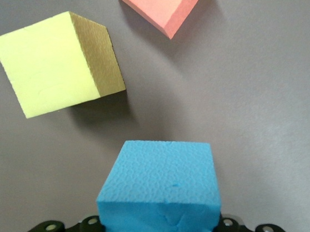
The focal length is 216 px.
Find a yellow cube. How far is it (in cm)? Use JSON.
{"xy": [58, 62], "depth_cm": 15.0}
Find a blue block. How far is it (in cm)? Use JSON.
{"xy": [160, 206], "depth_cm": 10.0}
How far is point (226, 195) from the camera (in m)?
0.24
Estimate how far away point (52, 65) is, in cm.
15.1
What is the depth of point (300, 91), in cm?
20.2
